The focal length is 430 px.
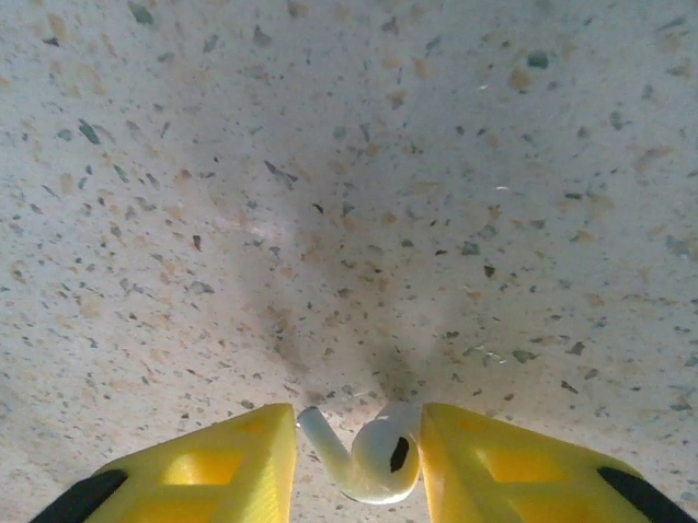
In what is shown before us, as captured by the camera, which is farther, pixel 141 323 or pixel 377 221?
pixel 141 323

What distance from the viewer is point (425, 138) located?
0.070 metres

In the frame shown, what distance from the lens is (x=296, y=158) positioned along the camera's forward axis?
77 mm

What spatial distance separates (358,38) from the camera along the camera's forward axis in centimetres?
6.5

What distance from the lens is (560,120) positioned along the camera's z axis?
0.211 feet

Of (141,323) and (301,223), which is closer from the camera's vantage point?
(301,223)

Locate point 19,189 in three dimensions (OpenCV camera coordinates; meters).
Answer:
(-0.075, -0.016, 0.096)

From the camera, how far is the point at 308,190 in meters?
0.080

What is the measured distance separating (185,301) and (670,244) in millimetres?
97

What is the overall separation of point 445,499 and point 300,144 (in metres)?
0.065

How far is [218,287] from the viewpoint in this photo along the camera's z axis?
96 mm

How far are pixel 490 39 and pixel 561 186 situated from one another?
25 mm

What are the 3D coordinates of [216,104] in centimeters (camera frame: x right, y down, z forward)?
(-2.3, -2.8, 7.6)

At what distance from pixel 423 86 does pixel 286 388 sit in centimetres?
7.7

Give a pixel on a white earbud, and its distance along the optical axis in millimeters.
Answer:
(377, 458), 87 millimeters

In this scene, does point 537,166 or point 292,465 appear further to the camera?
point 292,465

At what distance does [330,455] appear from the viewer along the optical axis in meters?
0.100

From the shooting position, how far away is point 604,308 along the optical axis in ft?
0.253
